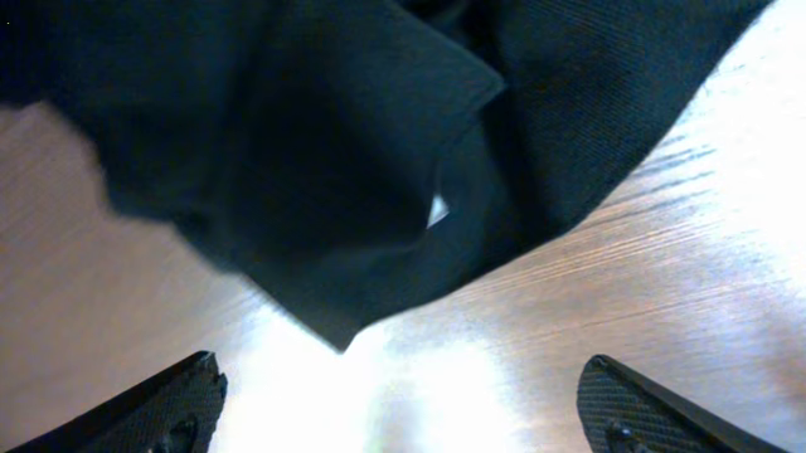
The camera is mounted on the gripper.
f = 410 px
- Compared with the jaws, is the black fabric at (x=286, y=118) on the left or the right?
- Left
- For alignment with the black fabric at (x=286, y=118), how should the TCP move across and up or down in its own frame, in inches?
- Left: 1.8 inches and up: 1.6 inches
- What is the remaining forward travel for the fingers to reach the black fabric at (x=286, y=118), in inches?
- 3.9 inches
